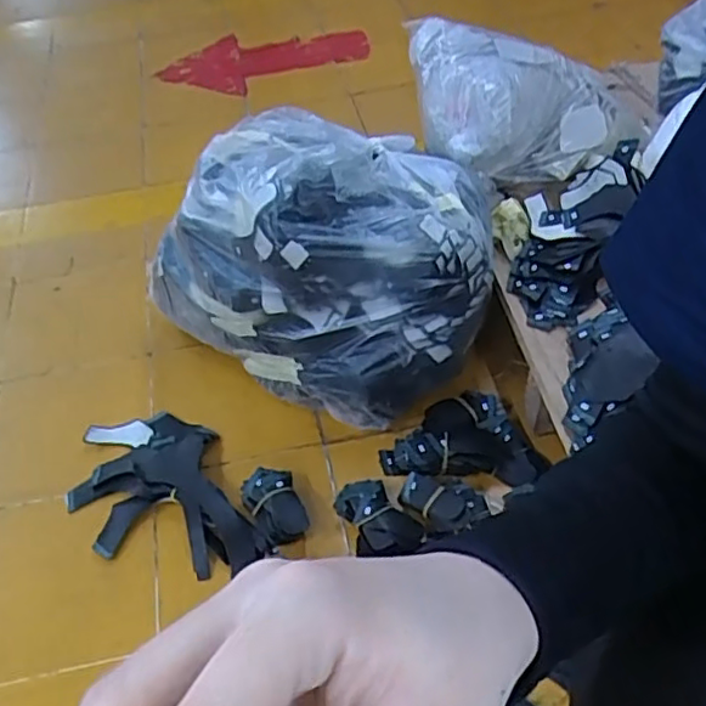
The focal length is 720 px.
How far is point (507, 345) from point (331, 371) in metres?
0.230

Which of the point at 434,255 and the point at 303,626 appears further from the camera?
the point at 434,255

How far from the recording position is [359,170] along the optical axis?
778mm

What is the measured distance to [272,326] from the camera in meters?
0.791

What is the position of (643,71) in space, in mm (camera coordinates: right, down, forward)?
(443, -430, 1110)

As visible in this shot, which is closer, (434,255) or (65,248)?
(434,255)

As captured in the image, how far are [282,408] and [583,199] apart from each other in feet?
1.446

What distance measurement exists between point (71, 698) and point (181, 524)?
19.0cm

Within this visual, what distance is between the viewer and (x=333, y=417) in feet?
2.835

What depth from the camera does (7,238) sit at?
1.131m

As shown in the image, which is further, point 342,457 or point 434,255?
point 342,457

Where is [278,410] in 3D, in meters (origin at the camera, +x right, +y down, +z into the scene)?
(-0.090, 0.069, 0.875)

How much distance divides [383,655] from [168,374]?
782mm

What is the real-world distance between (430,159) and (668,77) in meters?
0.321

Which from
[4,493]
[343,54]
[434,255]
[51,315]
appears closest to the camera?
[434,255]

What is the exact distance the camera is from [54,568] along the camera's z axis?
74.6 centimetres

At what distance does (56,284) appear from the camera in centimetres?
106.6

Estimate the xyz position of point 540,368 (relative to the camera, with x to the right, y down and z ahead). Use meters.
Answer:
(0.198, 0.017, 0.767)

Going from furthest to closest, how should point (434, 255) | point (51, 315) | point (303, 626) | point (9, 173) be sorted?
point (9, 173) > point (51, 315) > point (434, 255) > point (303, 626)

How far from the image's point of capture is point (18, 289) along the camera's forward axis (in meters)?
1.060

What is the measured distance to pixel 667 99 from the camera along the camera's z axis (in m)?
0.905

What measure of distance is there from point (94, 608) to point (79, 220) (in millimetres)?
639

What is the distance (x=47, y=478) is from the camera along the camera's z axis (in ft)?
2.715
